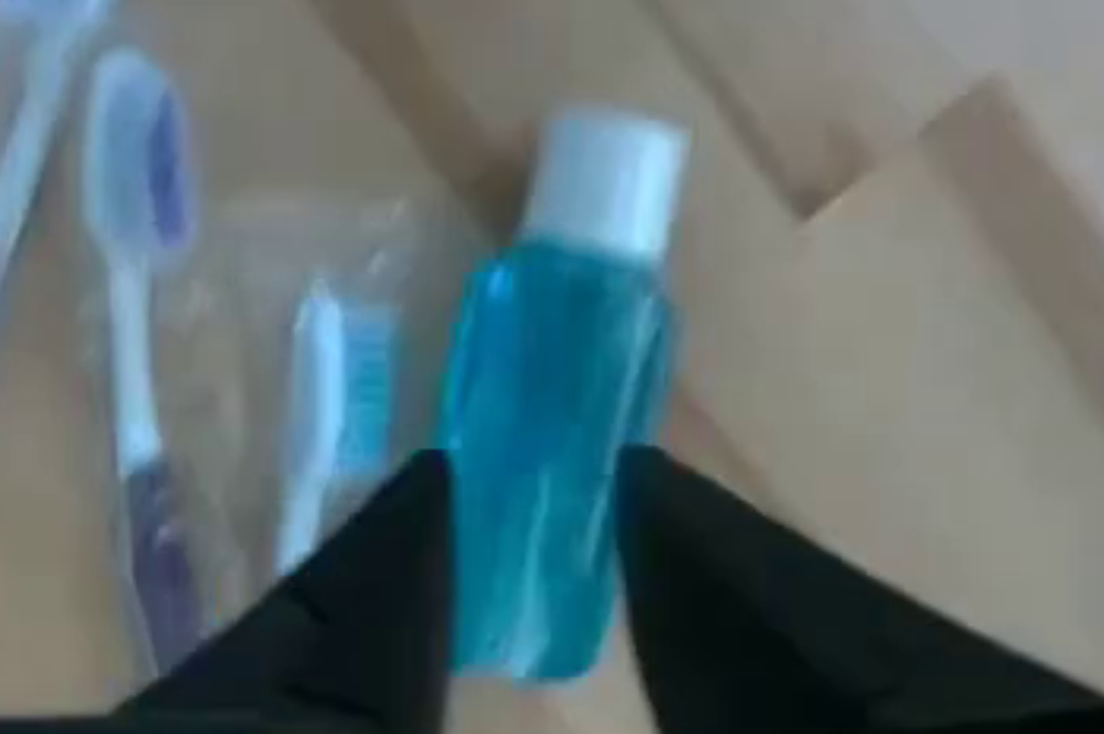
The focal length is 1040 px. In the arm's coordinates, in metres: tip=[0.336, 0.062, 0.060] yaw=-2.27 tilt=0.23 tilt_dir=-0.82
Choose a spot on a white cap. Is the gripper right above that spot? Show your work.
White cap: pixel (612, 156)
Spot straight below the gripper: (523, 419)
Offset right in the picture: about 0.015 m
Offset up in the picture: about 0.037 m
Picture right, in the arm's axes = (cos(yaw), sin(yaw)) = (cos(-2.27), sin(-2.27)) = (-0.644, -0.765)
Picture up, in the arm's axes = (-sin(yaw), cos(yaw)) = (0.765, -0.644)
Move = offset right * picture right + offset up * picture up = 0.015 * (-0.644, -0.765) + 0.037 * (0.765, -0.644) = (0.019, -0.035) m
New position = tip + move = (0.336, 0.062) + (0.019, -0.035) = (0.355, 0.027) m
Distance to move = sqrt(0.019^2 + (-0.035)^2) = 0.040 m
Lined up (within 0.02 m)? 0.040 >= 0.02, so no
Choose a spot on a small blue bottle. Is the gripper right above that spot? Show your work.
Small blue bottle: pixel (564, 333)
Spot straight below the gripper: (523, 419)
Offset right in the picture: about 0.007 m
Offset up in the picture: about 0.012 m
Picture right, in the arm's axes = (cos(yaw), sin(yaw)) = (cos(-2.27), sin(-2.27)) = (-0.644, -0.765)
Picture up, in the arm's axes = (-sin(yaw), cos(yaw)) = (0.765, -0.644)
Move = offset right * picture right + offset up * picture up = 0.007 * (-0.644, -0.765) + 0.012 * (0.765, -0.644) = (0.005, -0.013) m
New position = tip + move = (0.336, 0.062) + (0.005, -0.013) = (0.341, 0.049) m
Distance to move = sqrt(0.005^2 + (-0.013)^2) = 0.014 m
Lined up (within 0.02 m)? 0.014 < 0.02, so yes
